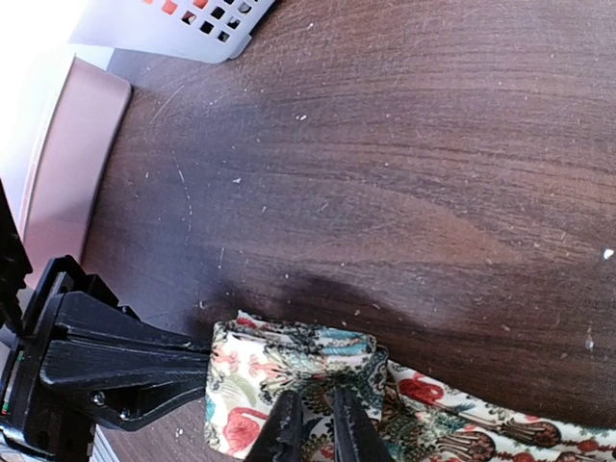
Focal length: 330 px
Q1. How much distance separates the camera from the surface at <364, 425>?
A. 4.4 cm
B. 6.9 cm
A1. B.

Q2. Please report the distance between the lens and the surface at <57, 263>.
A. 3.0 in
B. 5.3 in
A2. B.

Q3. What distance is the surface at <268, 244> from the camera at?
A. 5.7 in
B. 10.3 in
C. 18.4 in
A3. A.

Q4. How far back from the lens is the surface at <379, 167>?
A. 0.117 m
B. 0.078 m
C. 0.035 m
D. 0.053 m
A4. A.

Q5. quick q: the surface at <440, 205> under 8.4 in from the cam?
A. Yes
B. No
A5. A.

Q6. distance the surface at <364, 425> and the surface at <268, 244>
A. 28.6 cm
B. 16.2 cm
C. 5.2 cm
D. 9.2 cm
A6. D.

